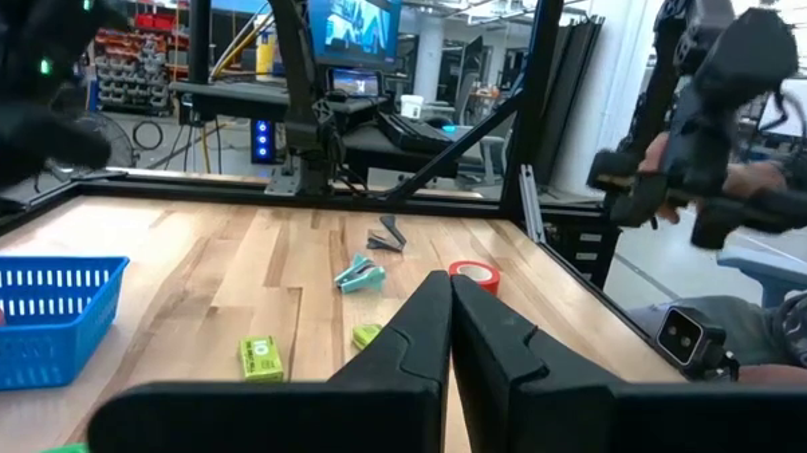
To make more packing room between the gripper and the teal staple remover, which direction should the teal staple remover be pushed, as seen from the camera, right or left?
left
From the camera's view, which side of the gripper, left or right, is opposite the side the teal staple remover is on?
right
